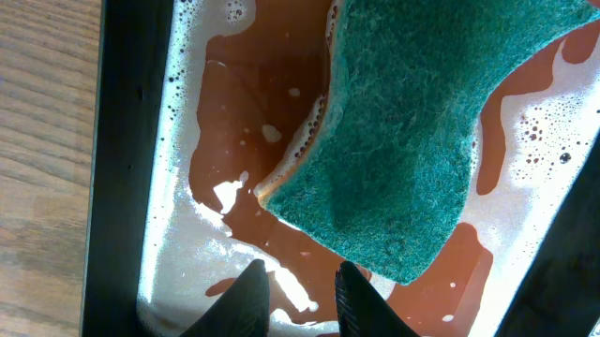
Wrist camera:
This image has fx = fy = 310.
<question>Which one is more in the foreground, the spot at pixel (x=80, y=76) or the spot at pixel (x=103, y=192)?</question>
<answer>the spot at pixel (x=103, y=192)</answer>
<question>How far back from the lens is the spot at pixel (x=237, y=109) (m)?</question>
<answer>Looks like 0.118 m.</answer>
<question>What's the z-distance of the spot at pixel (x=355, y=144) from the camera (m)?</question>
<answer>It's roughly 0.101 m from the lens.</answer>
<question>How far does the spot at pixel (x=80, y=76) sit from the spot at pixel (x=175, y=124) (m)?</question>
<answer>My estimate is 0.046 m.</answer>
